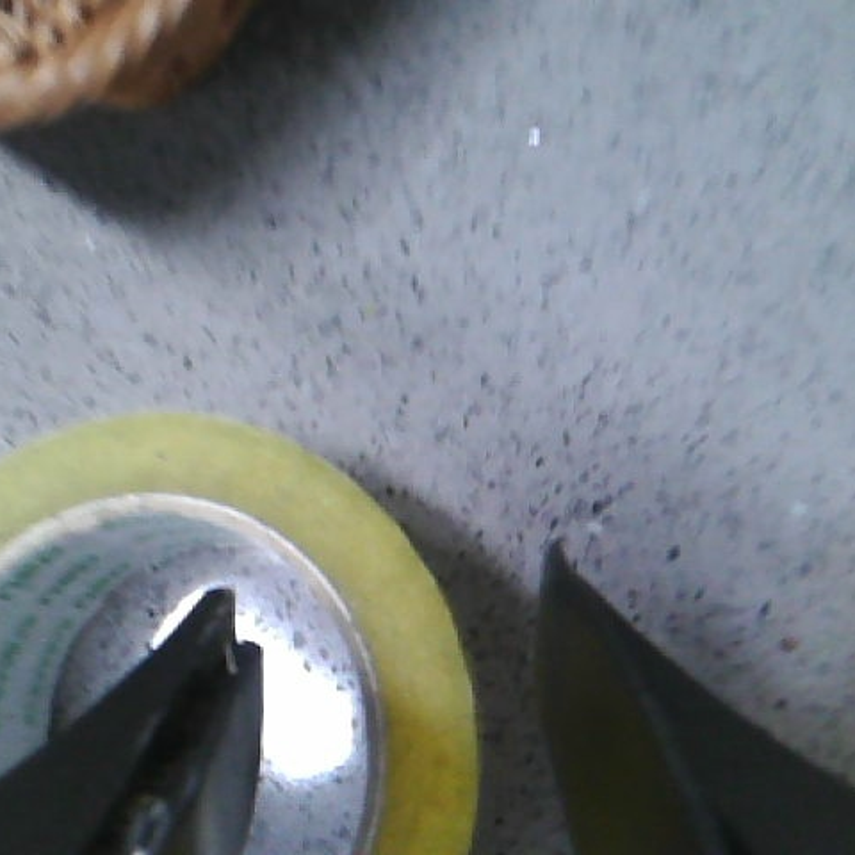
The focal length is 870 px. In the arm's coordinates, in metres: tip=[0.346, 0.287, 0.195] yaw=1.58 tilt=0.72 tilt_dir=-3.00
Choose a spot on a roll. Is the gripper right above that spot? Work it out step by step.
Roll: pixel (417, 677)
Going straight down, the gripper lands at: (417, 663)
Offset right in the image ≈ 0.000 m
Offset up in the image ≈ -0.003 m
Image right, in the arm's axes = (cos(yaw), sin(yaw)) = (cos(1.58), sin(1.58)) = (-0.009, 1.000)
Image up, in the arm's axes = (-sin(yaw), cos(yaw)) = (-1.000, -0.009)
Move = offset right * image right + offset up * image up = 0.000 * (-0.009, 1.000) + (-0.003) * (-1.000, -0.009) = (0.003, 0.000) m
Goal = tip + move = (0.346, 0.287) + (0.003, 0.000) = (0.349, 0.287) m
Length of the move = sqrt(0.003^2 + 0.000^2) = 0.003 m
Lined up (within 0.02 m)? 0.003 < 0.02, so yes
